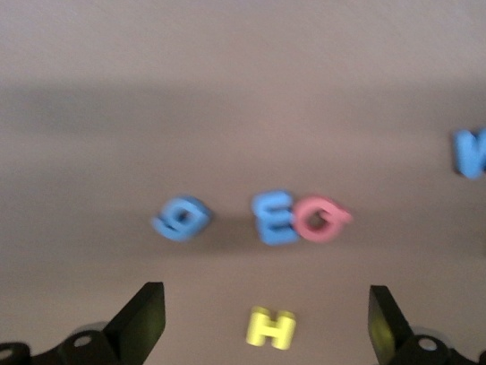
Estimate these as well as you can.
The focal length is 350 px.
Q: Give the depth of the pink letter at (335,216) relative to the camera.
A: ~9.4 inches
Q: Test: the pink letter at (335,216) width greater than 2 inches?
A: no
